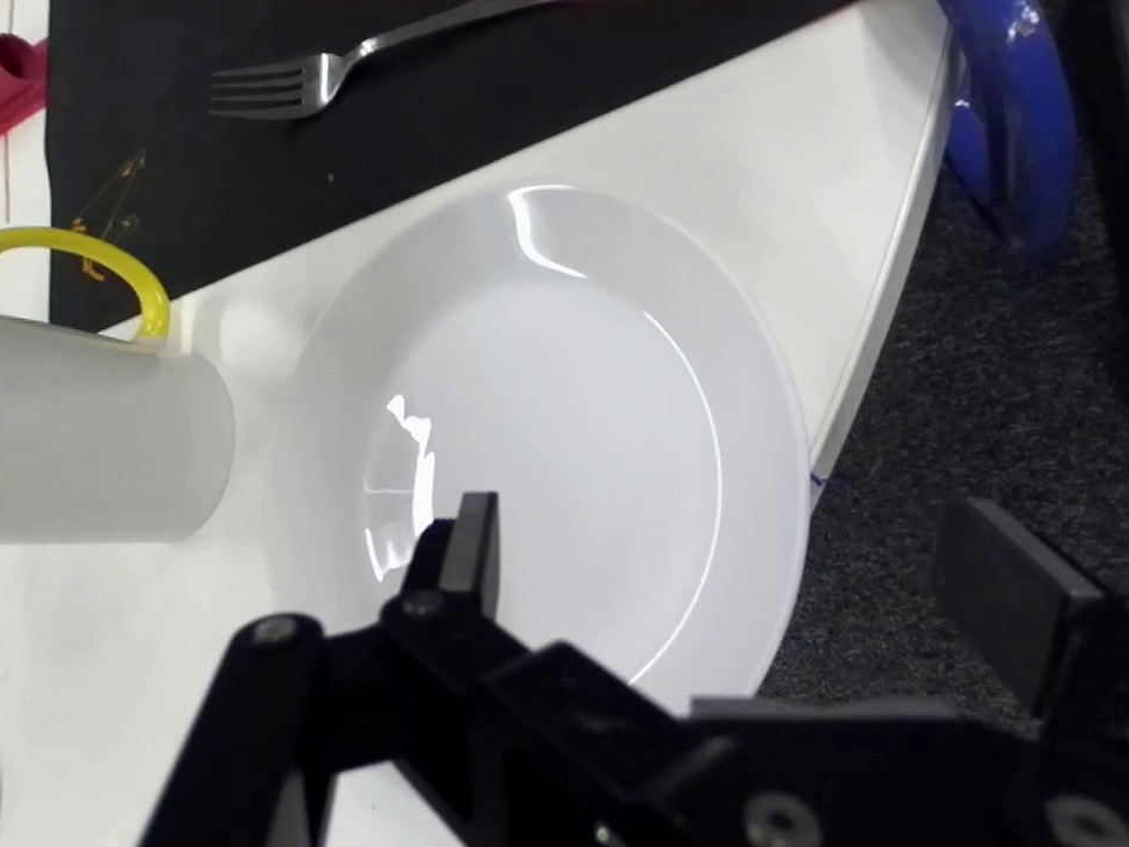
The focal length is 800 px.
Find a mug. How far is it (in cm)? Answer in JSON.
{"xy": [81, 429], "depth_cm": 27.4}
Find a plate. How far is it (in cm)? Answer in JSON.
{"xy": [569, 388], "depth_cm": 25.2}
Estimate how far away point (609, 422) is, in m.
0.243
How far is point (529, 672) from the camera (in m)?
0.095
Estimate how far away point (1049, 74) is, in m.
0.179
